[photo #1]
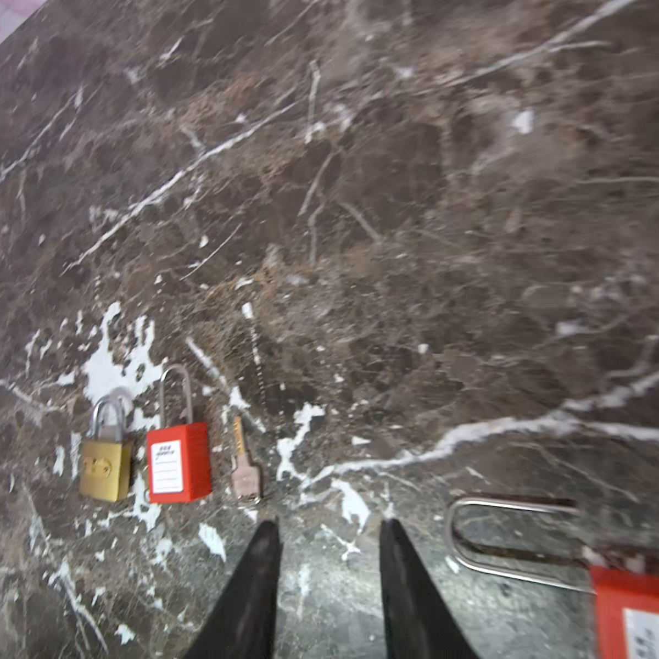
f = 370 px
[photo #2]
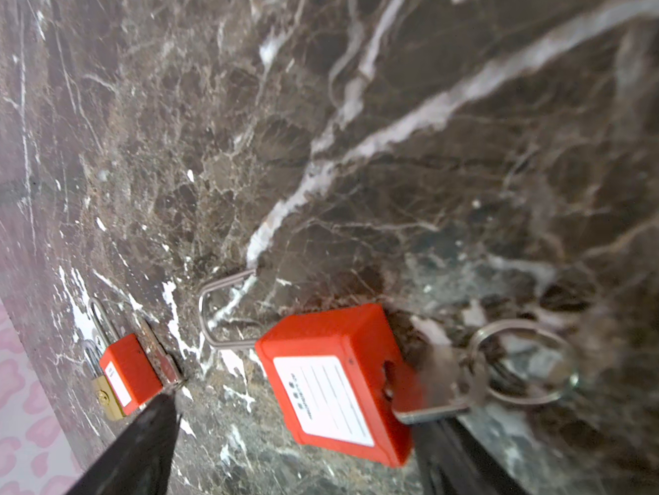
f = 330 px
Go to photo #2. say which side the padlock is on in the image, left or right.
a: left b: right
a

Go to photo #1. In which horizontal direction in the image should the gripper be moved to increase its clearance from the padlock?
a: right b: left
a

